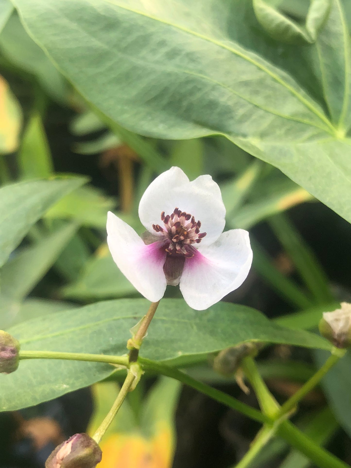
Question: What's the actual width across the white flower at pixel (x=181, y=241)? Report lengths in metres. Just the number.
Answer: 0.025

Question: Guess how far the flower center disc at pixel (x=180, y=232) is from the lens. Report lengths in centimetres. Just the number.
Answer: 9.7

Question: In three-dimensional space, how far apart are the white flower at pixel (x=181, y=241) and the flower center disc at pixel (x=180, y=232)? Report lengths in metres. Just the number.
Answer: 0.002

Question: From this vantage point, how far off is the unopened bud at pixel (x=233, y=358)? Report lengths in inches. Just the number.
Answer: 4.4

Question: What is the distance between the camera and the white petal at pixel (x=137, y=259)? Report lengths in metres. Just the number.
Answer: 0.090

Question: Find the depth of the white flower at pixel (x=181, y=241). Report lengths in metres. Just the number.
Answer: 0.097

